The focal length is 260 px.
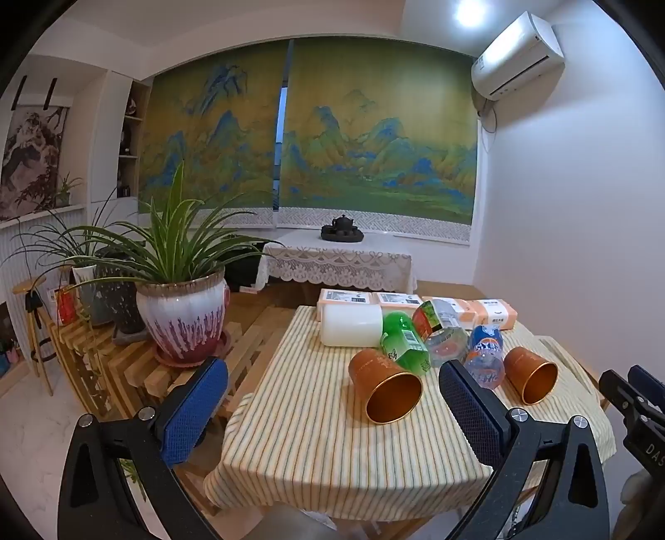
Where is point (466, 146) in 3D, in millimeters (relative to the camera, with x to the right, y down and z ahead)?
(998, -1022, 1539)

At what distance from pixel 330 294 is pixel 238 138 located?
5.742 ft

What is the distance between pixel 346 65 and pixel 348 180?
0.97m

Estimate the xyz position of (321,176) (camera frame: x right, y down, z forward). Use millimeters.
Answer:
(-94, -758, 1723)

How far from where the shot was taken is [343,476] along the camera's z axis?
0.20 m

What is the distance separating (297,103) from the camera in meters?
1.54

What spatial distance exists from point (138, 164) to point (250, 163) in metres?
1.28

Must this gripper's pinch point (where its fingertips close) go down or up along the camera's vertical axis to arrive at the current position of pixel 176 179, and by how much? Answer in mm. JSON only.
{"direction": "up", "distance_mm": 146}

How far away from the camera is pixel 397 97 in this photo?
1.48 m

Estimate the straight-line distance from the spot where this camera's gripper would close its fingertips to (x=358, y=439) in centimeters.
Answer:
18.0

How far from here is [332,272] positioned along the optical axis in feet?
3.94

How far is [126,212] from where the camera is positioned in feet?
5.93

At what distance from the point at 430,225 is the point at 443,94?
42.56 inches

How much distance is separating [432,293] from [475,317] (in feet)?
4.00

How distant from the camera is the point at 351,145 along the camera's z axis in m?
1.63

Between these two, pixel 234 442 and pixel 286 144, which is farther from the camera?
pixel 286 144

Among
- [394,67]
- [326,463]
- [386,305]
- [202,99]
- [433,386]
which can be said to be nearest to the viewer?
[326,463]

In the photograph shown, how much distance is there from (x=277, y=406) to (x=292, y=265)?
968 millimetres

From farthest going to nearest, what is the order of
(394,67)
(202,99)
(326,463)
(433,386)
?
1. (202,99)
2. (394,67)
3. (433,386)
4. (326,463)

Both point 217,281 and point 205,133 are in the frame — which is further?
point 205,133

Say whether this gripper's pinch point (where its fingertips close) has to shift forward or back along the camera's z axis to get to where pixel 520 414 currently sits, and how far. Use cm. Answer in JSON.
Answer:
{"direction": "back", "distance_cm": 7.1}

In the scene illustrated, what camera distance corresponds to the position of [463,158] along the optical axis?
157.1cm

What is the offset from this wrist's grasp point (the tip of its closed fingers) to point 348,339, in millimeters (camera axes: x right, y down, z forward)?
(23, 57, 274)

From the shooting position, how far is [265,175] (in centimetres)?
173.3

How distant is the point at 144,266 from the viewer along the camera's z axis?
313mm

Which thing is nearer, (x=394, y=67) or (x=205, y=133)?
(x=394, y=67)

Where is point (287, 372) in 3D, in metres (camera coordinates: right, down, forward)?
(-0.067, 0.130, 0.350)
